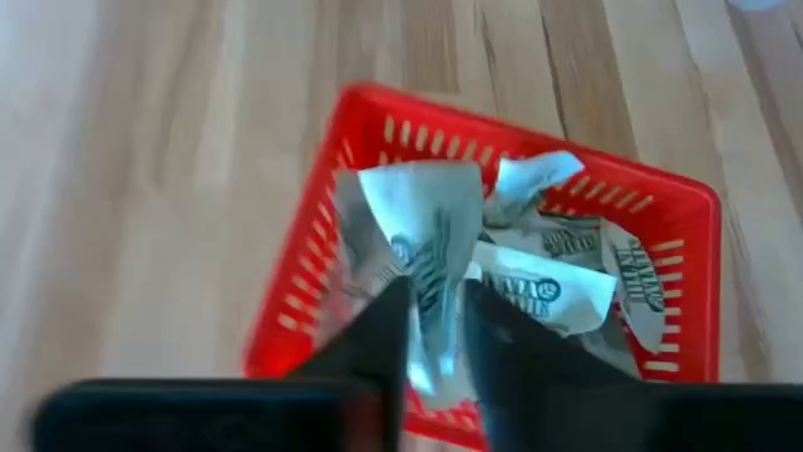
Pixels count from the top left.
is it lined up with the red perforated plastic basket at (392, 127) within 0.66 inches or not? nope
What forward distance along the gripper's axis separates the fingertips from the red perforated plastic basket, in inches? 3.0 inches
